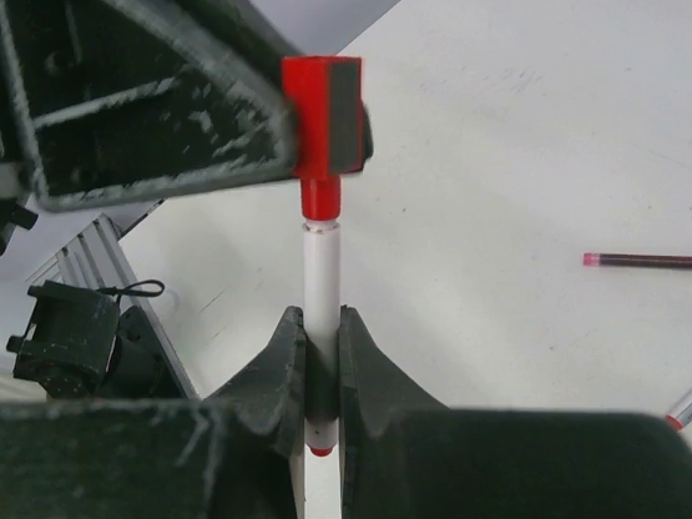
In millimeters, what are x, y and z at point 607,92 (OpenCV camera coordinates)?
(253, -161, 475)

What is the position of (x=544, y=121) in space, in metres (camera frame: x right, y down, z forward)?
(0.196, -0.136, 0.485)

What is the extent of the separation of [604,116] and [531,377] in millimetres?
266

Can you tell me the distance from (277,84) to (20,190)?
0.081 meters

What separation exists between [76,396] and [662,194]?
51.0 centimetres

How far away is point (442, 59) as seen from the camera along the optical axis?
595mm

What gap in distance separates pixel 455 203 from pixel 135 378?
1.142ft

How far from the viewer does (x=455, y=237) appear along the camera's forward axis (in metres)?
0.450

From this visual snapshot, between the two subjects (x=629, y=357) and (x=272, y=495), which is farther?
(x=629, y=357)

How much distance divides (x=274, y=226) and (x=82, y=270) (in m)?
0.295

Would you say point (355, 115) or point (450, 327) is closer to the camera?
point (355, 115)

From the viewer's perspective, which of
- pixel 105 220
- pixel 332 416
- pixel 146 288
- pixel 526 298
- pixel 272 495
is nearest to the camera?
pixel 272 495

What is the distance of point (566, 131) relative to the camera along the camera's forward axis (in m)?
0.468

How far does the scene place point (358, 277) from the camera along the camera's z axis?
18.38 inches

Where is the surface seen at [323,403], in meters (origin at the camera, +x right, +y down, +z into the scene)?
(-0.006, 0.037, 0.124)

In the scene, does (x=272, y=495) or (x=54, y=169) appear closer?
(x=272, y=495)

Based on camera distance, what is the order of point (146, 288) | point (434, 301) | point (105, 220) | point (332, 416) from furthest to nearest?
point (105, 220), point (146, 288), point (434, 301), point (332, 416)

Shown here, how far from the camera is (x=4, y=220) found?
225 mm

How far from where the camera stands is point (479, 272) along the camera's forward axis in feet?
1.386

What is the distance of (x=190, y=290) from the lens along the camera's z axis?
0.543 meters

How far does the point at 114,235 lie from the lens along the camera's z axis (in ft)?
2.171

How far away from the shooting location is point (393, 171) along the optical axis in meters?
0.524

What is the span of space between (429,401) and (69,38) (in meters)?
0.132
